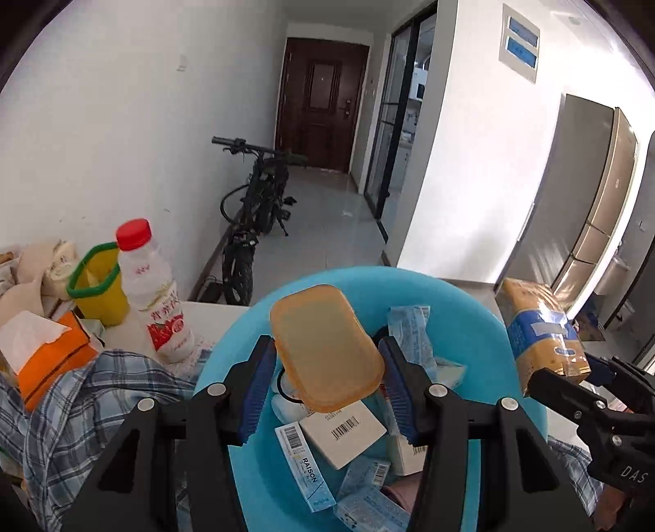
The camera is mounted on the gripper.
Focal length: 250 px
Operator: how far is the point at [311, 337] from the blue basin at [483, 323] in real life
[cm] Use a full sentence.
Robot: A straight line from the blue basin at [483, 323] to the point at [311, 337] would be 22.1cm long.
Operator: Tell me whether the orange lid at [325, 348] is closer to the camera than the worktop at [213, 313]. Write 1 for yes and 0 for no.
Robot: 1
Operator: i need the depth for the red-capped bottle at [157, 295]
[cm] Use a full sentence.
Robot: Along the camera's viewing axis, the red-capped bottle at [157, 295] is 22.5cm out.
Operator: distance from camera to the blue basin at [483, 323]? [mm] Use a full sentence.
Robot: From the viewpoint of this photo, the blue basin at [483, 323] is 240mm away.
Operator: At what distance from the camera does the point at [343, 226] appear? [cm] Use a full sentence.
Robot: From the lens, the point at [343, 226] is about 219.0cm away.
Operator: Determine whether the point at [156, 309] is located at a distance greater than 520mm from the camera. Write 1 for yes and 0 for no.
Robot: 0
